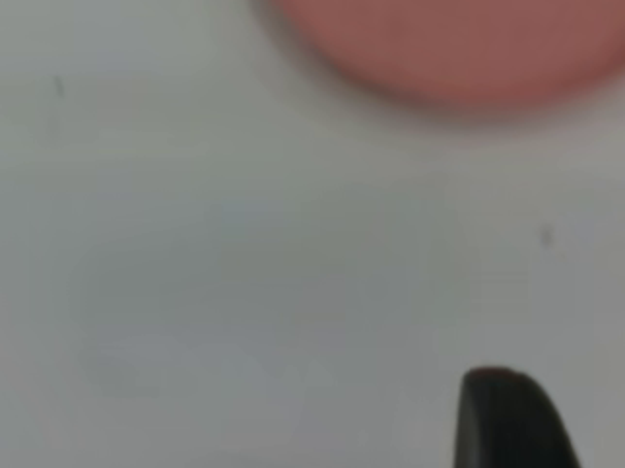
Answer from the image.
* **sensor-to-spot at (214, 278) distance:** 46.7 cm.
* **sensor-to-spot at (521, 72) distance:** 51.1 cm.
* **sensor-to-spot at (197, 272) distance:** 46.7 cm.
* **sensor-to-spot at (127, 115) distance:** 49.8 cm.
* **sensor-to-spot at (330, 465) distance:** 43.6 cm.
